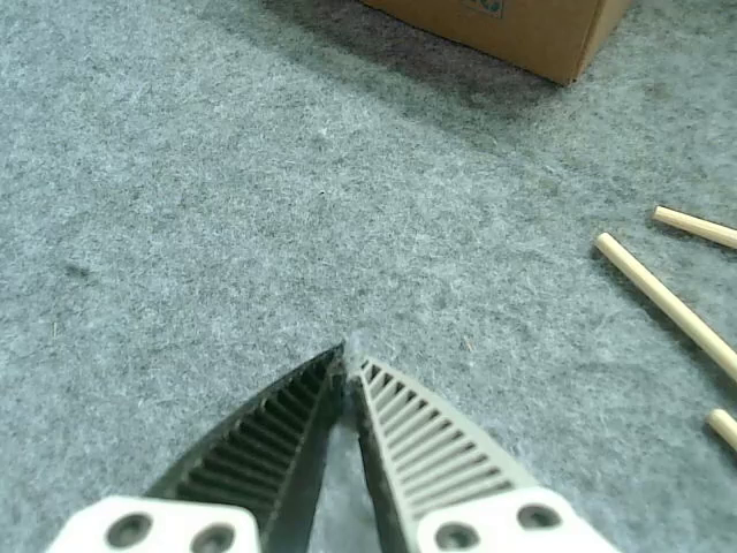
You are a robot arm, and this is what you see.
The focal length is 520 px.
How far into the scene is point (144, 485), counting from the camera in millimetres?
159
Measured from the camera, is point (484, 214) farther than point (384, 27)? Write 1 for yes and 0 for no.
0
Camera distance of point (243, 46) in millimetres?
230
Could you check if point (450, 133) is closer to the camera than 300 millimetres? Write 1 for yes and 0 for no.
1
